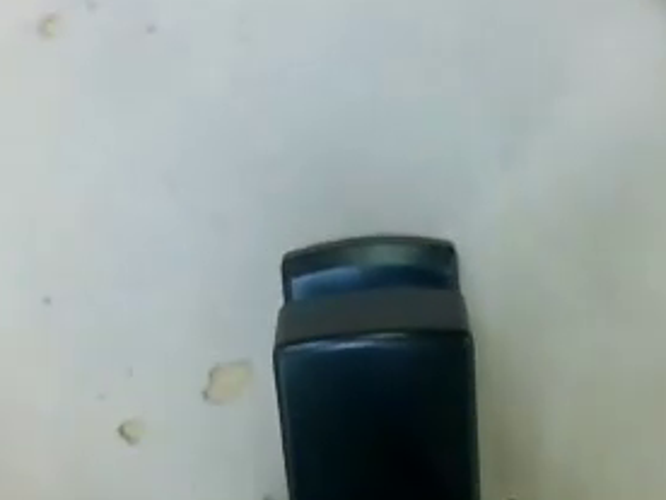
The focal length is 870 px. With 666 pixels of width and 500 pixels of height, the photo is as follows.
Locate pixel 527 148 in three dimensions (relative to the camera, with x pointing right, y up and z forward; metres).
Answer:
(0.036, 0.019, 0.162)

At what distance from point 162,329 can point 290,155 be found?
0.041 metres

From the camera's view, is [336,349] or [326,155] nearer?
[336,349]

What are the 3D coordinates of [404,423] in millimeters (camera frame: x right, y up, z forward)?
(10, -23, 117)

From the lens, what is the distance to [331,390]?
0.117 metres

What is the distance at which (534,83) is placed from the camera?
162 millimetres

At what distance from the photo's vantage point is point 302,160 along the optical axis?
0.540 feet

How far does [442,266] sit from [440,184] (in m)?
0.036

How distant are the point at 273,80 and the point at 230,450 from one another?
2.82 inches

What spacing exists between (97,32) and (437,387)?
3.88 inches

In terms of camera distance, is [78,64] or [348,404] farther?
[78,64]

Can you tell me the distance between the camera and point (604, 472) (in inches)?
6.51

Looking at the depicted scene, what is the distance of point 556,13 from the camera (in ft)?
0.526

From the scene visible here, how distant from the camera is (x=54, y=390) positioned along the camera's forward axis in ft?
0.557

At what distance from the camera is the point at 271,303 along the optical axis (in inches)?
6.55

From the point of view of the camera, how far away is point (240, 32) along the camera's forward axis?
6.44 inches

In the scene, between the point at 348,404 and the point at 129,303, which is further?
the point at 129,303

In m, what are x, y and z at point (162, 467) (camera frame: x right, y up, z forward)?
(-0.034, -0.043, 0.170)

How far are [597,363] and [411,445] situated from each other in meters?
0.062

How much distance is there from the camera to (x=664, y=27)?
0.160 metres

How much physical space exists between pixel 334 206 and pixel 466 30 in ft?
0.137
